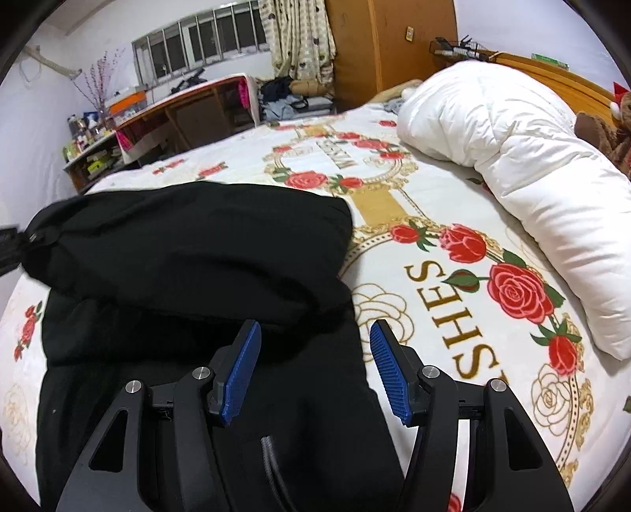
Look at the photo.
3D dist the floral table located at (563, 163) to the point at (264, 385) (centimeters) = floral table not found
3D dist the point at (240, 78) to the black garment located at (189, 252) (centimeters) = 114.1
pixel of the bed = (434, 315)
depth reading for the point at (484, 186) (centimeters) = 44.7
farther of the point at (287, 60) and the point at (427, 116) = point at (287, 60)
